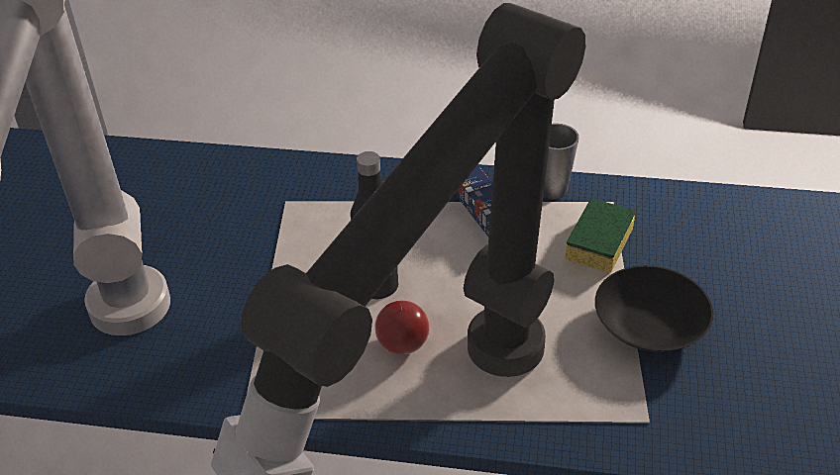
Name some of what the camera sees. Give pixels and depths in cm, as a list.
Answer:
- sponge (600, 235): 146.9 cm
- bowl (654, 308): 140.4 cm

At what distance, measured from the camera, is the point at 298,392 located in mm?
890

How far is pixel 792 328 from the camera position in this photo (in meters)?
1.379

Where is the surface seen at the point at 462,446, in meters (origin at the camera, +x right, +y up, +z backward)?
(0.052, -0.259, -1.250)

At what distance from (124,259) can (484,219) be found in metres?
0.525

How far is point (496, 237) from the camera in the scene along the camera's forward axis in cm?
120.2

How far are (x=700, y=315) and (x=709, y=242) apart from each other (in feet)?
0.578

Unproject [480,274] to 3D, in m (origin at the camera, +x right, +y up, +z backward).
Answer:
(0.076, -0.046, -1.255)

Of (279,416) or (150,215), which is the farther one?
(150,215)

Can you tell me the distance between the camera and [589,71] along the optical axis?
291.2 cm

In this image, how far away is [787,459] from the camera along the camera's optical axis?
1.224m

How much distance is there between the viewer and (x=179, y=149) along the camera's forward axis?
5.604 feet

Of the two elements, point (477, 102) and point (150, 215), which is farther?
point (150, 215)

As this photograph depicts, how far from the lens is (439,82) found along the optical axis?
2891 millimetres

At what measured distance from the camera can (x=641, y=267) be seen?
4.657ft

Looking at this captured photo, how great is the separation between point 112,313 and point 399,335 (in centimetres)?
40.2

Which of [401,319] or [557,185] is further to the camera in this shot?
[557,185]

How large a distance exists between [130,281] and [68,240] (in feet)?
0.775
